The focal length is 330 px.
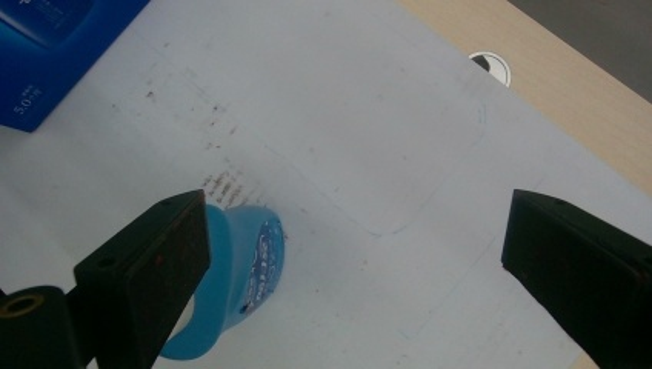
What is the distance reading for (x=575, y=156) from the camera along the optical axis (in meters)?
0.326

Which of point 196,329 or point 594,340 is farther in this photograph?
point 196,329

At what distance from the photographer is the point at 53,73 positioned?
33.8 centimetres

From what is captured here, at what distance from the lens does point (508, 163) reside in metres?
0.329

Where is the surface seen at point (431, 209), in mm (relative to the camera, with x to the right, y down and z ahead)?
(106, 24, 332)

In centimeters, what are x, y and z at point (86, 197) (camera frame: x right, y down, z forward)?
(-25.4, 1.3, 35.5)

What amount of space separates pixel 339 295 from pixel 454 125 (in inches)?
8.14

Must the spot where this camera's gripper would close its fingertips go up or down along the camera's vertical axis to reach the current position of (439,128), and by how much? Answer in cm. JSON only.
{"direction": "up", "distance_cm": 6.6}

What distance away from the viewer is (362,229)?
335mm

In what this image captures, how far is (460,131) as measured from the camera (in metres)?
0.336

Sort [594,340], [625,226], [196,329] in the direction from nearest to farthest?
1. [594,340]
2. [196,329]
3. [625,226]

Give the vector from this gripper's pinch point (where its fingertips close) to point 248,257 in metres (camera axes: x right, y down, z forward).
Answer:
(-0.060, 0.040, 0.113)

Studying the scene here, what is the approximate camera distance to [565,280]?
0.258 feet

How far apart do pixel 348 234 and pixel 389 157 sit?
88mm

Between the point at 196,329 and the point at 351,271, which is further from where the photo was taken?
the point at 351,271

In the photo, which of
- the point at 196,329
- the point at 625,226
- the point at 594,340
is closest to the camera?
the point at 594,340

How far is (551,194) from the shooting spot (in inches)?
12.75

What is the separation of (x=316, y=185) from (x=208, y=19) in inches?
8.73

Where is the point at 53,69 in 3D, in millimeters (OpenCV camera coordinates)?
(-275, -117, 336)

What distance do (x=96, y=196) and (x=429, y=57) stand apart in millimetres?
382

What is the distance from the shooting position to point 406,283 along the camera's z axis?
328 mm

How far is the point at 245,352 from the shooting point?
0.334 meters

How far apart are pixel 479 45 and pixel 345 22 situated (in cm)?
14.7

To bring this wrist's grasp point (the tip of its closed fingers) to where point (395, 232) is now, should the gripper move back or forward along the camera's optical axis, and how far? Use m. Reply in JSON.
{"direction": "forward", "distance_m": 0.220}

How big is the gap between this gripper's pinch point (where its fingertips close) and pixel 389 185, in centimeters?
23.1

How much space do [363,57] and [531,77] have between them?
0.180 meters
